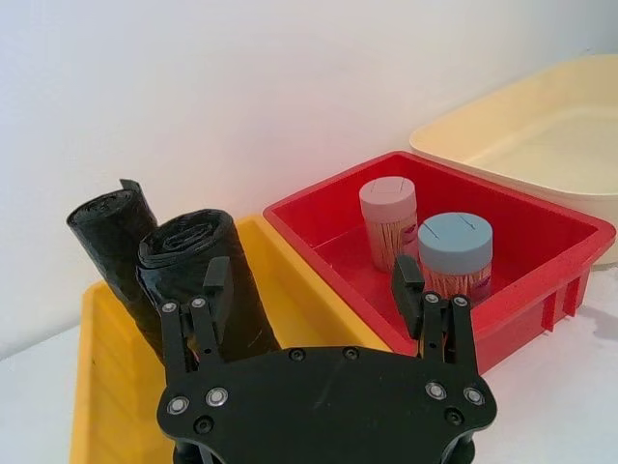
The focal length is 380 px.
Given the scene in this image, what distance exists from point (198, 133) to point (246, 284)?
25.9cm

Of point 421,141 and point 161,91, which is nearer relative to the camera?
point 161,91

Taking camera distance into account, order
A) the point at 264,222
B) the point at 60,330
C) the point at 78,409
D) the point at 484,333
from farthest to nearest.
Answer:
1. the point at 60,330
2. the point at 264,222
3. the point at 78,409
4. the point at 484,333

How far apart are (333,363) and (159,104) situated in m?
0.352

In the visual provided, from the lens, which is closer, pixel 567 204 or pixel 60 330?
pixel 567 204

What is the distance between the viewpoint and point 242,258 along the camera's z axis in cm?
19.6

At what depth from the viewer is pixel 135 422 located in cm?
28.9

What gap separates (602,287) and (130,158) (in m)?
0.438

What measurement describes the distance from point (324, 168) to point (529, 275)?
0.302 meters

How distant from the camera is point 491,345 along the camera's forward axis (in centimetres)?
24.6

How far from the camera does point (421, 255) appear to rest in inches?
10.85

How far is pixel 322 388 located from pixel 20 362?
1.423 feet

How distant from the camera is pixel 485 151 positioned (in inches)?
20.02

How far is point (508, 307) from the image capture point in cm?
21.8

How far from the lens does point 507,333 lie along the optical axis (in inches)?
9.78

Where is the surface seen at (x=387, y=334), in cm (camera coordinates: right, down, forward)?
(4.5, 5.7, 22.2)

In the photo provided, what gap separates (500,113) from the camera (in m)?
0.508

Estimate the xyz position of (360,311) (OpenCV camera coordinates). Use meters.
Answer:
(0.033, 0.048, 0.243)

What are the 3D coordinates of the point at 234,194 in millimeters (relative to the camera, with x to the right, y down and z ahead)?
(-89, -49, 449)

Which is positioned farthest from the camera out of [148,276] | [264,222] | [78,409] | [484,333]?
[264,222]

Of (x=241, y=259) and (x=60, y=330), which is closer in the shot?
(x=241, y=259)

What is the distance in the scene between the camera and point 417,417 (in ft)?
0.313

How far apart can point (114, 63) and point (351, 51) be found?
25.3 cm
